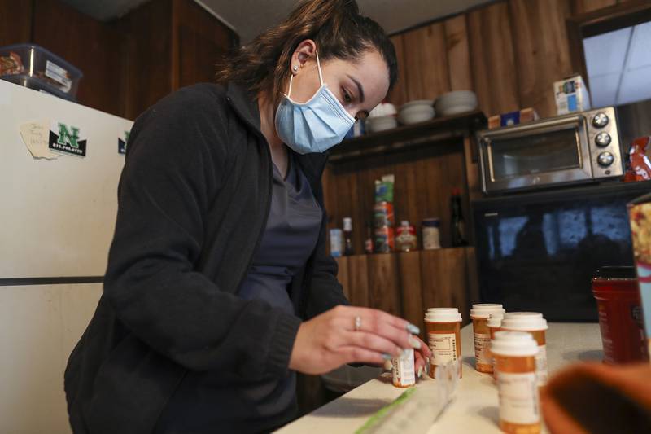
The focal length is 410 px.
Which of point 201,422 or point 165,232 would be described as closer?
point 165,232

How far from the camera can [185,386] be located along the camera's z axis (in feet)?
2.24

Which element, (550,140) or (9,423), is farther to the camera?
(550,140)

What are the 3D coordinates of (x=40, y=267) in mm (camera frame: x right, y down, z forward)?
(-958, 169, 1379)

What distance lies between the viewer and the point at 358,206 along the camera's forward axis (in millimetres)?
2639

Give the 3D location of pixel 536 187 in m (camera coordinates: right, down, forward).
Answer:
(0.90, -0.12, 1.74)

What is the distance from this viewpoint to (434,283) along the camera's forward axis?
2014mm

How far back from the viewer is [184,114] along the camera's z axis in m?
0.66

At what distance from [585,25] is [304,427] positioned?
2.43 m

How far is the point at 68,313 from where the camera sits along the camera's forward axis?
57.2 inches

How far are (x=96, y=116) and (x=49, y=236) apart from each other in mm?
502

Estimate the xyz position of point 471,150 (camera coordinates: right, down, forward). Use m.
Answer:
(0.79, -0.36, 2.21)

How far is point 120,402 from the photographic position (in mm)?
593

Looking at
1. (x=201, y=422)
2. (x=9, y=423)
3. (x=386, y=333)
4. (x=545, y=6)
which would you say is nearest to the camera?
(x=386, y=333)

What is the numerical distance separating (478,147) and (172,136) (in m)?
1.56

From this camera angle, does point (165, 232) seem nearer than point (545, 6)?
Yes

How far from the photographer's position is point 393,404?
23.8 inches

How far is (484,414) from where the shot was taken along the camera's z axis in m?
0.59

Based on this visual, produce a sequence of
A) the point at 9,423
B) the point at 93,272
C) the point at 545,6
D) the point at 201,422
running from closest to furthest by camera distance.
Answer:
the point at 201,422
the point at 9,423
the point at 93,272
the point at 545,6

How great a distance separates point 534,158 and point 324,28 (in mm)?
1266

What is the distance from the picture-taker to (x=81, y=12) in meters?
2.33

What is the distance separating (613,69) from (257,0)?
9.71ft

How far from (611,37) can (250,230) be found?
328 centimetres
